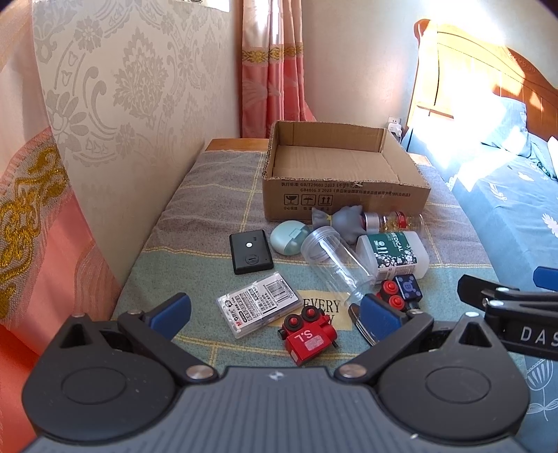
Q: How far does the empty cardboard box at pixel (x=344, y=195) sit from the grey figurine at pixel (x=344, y=225)? Give it in cm. Answer in JSON.
A: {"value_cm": 4.7}
Q: Say the depth of the red toy train at pixel (x=309, y=336). Give it in cm. Answer in JSON.
A: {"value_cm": 23.8}
Q: If you stretched a string from the surface at (x=448, y=124) straight to the surface at (x=246, y=264), how long would it be? Give it in cm. Answer in JSON.
A: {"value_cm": 141.4}
Q: What's the distance from my viewpoint to the grey figurine at pixel (x=344, y=225)? Give it in cm. Answer in JSON.
A: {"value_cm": 33.4}
Q: Is the white medical bottle at pixel (x=394, y=253) or is the mint case at pixel (x=288, y=238) the farther one from the camera? Answer in JSON.
A: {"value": "mint case"}
Q: Could you figure out which of the surface at (x=448, y=124) and the wallpapered wall at pixel (x=122, y=105) is farther away? Answer in JSON.
A: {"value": "surface at (x=448, y=124)"}
Q: Between the empty cardboard box at pixel (x=344, y=195) and the surface at (x=449, y=94), which is at greater depth? Answer in JSON.
A: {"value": "surface at (x=449, y=94)"}
Q: If you stretched a string from the red toy train at pixel (x=309, y=336) straight to the mint case at pixel (x=288, y=238), how long would it be? Give it in cm. Answer in JSON.
A: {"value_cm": 14.3}
